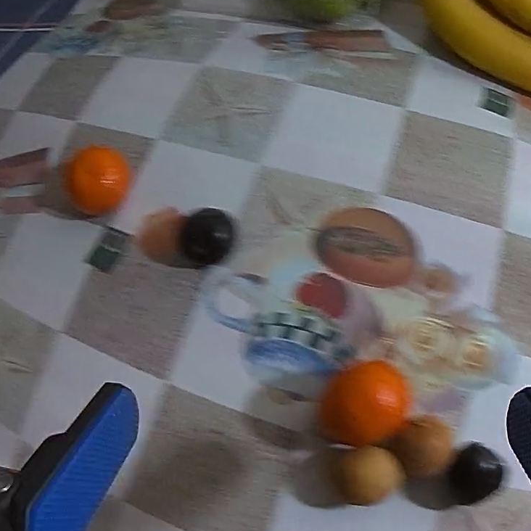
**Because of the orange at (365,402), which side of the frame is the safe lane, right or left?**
Left

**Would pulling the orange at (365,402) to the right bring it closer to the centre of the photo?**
No

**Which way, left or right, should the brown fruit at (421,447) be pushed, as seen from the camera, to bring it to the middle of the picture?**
Left

